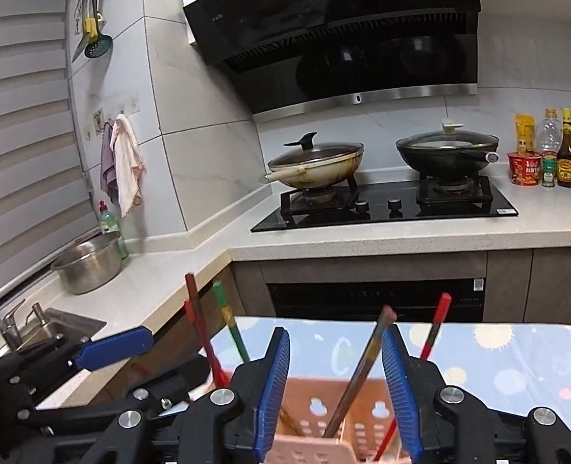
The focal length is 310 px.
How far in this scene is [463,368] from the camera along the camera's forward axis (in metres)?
0.358

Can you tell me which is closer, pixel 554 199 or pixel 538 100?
pixel 554 199

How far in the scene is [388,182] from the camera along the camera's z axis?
3.949 ft

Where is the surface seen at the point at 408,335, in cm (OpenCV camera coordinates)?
(18.7, 16.0, 44.4)

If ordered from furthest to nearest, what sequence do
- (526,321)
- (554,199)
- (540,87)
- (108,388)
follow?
1. (540,87)
2. (554,199)
3. (526,321)
4. (108,388)

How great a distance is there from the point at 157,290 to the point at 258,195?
27.39 inches

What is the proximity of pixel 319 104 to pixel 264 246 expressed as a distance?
0.650m

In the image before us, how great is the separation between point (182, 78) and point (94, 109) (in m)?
0.351

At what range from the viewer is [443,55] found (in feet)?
2.789

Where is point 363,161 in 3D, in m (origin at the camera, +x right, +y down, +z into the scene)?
(0.305, -0.287, 1.229)

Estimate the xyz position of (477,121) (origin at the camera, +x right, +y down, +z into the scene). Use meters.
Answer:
(0.704, -0.439, 0.990)

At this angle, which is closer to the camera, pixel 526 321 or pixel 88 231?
pixel 526 321

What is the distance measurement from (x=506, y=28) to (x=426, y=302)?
1.080 meters

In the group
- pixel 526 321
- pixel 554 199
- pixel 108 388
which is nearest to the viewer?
pixel 108 388

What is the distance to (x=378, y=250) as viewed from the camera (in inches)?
28.10

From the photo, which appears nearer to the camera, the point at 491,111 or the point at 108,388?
the point at 108,388

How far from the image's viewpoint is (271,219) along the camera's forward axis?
3.361 ft

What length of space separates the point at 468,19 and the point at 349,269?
0.832 m

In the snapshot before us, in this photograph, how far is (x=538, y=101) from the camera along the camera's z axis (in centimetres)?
84.8

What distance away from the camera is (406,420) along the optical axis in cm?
7.1

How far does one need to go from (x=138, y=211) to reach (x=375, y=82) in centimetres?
93.3

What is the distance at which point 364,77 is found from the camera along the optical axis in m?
1.021

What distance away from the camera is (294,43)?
2.997 feet
